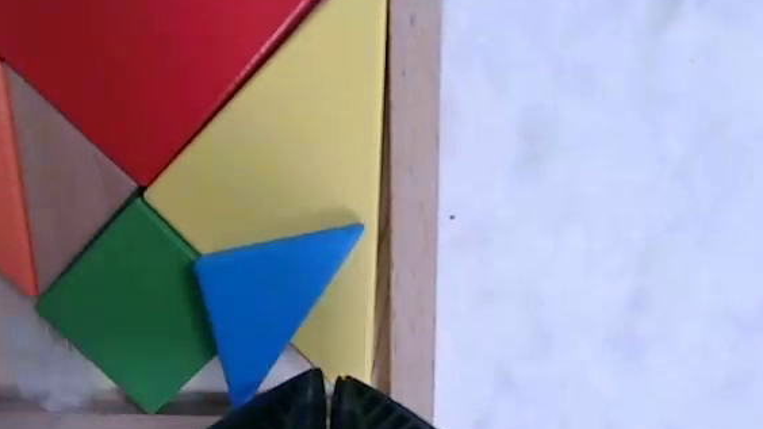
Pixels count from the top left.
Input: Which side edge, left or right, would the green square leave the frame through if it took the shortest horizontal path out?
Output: left
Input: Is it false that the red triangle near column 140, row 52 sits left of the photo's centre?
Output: no
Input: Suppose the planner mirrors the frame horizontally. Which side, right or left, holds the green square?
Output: right
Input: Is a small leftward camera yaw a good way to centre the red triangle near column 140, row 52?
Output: yes
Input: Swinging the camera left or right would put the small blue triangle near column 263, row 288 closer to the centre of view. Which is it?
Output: left
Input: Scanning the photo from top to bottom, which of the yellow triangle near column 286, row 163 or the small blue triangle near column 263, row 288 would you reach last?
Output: the small blue triangle
